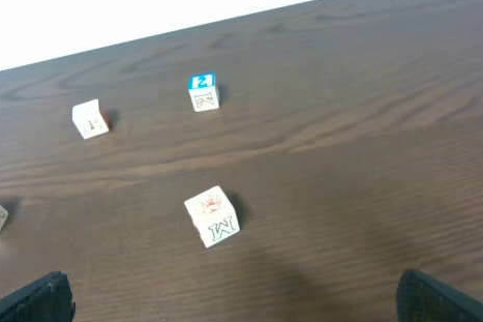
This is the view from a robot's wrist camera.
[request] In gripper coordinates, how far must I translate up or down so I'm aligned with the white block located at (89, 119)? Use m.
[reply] down 0.029 m
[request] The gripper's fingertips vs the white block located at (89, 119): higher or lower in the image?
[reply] lower
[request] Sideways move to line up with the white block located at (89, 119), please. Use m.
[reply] left 0.160 m
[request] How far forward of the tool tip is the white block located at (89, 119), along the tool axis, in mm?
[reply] ~295 mm
